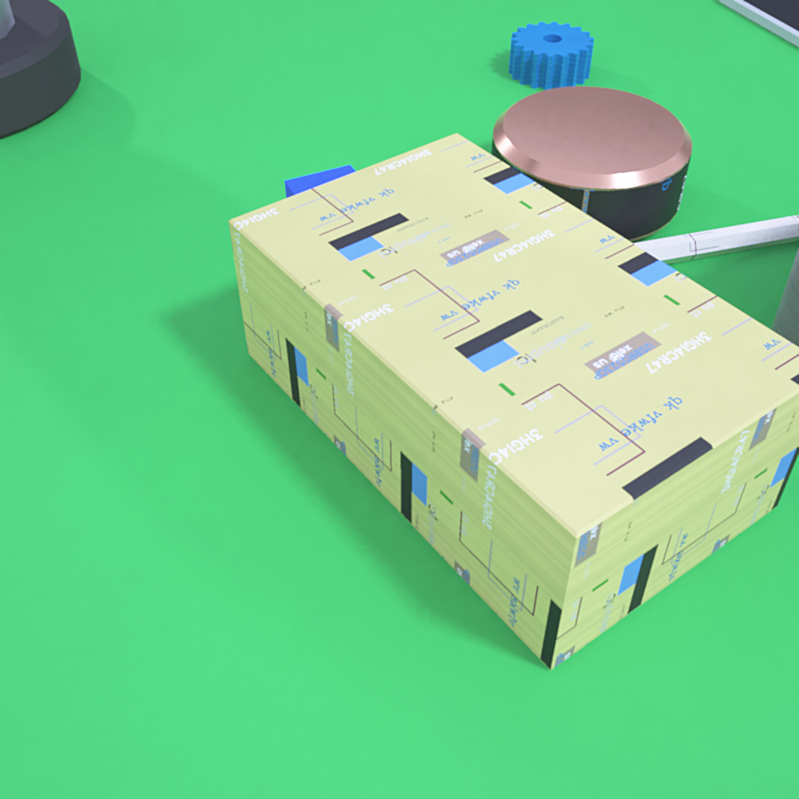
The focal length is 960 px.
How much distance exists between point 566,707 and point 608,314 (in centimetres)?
11.1

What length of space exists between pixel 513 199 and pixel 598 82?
0.229 metres

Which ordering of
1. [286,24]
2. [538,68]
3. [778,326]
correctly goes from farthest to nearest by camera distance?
1. [286,24]
2. [538,68]
3. [778,326]

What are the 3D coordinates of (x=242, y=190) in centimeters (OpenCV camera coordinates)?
(-7.2, -9.6, 44.4)

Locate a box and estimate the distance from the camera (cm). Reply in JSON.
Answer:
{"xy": [519, 382], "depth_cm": 26.1}

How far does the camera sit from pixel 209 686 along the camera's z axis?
262mm

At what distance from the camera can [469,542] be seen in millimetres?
273

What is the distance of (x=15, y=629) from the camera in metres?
0.276

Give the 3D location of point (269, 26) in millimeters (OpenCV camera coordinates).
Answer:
(-77, -222, 575)

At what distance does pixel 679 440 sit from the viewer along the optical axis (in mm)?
245

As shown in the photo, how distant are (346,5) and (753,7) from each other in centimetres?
24.4

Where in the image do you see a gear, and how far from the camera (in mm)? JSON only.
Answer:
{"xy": [550, 55], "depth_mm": 501}

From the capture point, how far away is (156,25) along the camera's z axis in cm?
57.8

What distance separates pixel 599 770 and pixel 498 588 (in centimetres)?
5.4

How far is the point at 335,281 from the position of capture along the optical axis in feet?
0.966

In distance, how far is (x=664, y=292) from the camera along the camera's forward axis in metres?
0.289

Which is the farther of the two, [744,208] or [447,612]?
[744,208]

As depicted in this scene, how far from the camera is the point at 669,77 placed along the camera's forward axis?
52.4 cm

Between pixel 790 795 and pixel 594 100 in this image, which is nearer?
pixel 790 795
